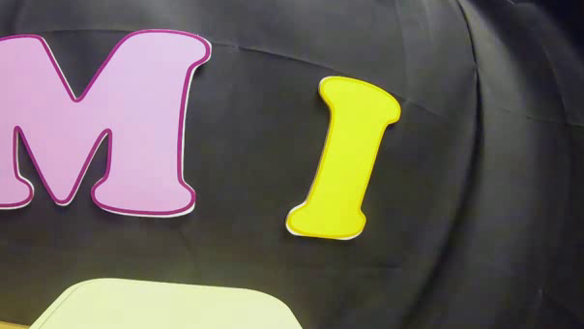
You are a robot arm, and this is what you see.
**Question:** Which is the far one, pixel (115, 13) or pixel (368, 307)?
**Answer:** I'd go with pixel (368, 307).

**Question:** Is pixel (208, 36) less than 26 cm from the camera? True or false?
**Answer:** False

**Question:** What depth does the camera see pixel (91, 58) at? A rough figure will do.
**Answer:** About 33 cm from the camera.

